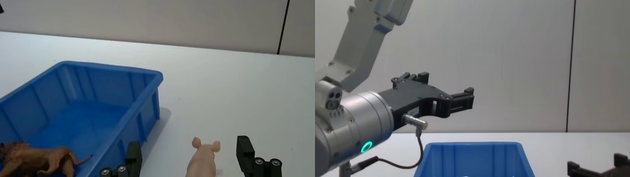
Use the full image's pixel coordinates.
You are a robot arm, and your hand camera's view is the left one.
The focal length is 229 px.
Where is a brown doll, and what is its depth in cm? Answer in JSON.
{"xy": [35, 162], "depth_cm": 25.2}
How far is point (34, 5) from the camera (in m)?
0.627
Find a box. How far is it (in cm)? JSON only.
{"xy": [143, 104], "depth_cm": 27.3}
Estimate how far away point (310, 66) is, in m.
0.464
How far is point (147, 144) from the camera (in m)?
0.307
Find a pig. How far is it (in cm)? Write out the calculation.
Location: (201, 170)
Opposite edges: (188, 164), (216, 169)
Size in pixels = sqrt((216 - 188)^2 + (169 - 164)^2) = 28 px
Real size: about 2.7 cm
Distance from the camera = focal length * real size / size in pixels = 229 * 2.7 / 28 = 22.1 cm
